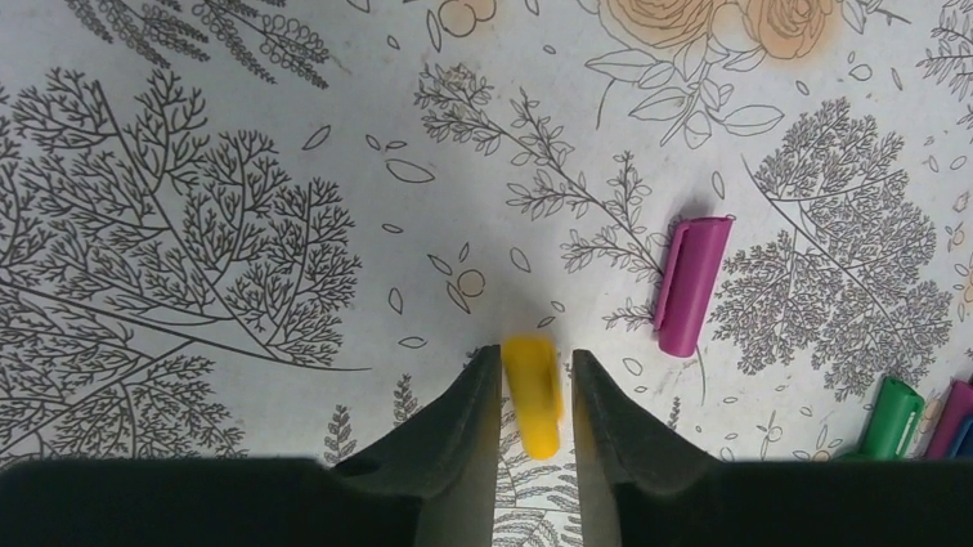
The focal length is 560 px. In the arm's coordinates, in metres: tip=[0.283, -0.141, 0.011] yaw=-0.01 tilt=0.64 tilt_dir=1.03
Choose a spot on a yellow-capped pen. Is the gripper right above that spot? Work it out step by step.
Yellow-capped pen: pixel (528, 353)
Going straight down, the gripper lands at: (537, 357)
Offset right in the picture: about -0.003 m
Offset up in the picture: about 0.001 m
Picture right, in the arm's axes = (cos(yaw), sin(yaw)) = (cos(-0.01), sin(-0.01)) = (1.000, -0.010)
Picture up, in the arm's axes = (-sin(yaw), cos(yaw)) = (0.010, 1.000)
Move = offset right * picture right + offset up * picture up = -0.003 * (1.000, -0.010) + 0.001 * (0.010, 1.000) = (-0.003, 0.001) m
New position = tip + move = (0.283, -0.141) + (-0.003, 0.001) = (0.280, -0.140) m
Distance to move = sqrt((-0.003)^2 + 0.001^2) = 0.003 m
Lined up (within 0.02 m)? 0.003 < 0.02, so yes
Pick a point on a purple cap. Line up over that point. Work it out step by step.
Purple cap: pixel (699, 241)
Going straight down, the gripper lands at: (537, 357)
Offset right in the picture: about 0.045 m
Offset up in the picture: about 0.030 m
Picture right, in the arm's axes = (cos(yaw), sin(yaw)) = (cos(-0.01), sin(-0.01)) = (1.000, -0.010)
Picture up, in the arm's axes = (-sin(yaw), cos(yaw)) = (0.010, 1.000)
Move = offset right * picture right + offset up * picture up = 0.045 * (1.000, -0.010) + 0.030 * (0.010, 1.000) = (0.045, 0.030) m
New position = tip + move = (0.283, -0.141) + (0.045, 0.030) = (0.328, -0.111) m
Distance to move = sqrt(0.045^2 + 0.030^2) = 0.054 m
Lined up before the move (within 0.02 m)? 0.054 >= 0.02, so no
